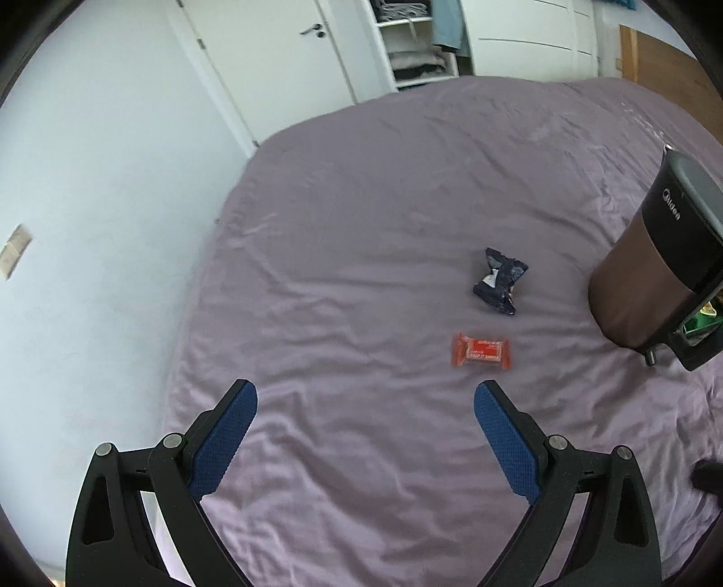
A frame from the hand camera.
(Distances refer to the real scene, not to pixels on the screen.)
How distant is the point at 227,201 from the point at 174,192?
85.1 centimetres
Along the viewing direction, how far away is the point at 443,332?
27.9 centimetres
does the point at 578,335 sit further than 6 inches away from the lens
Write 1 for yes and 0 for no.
1
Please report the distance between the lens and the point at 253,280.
39.7 centimetres
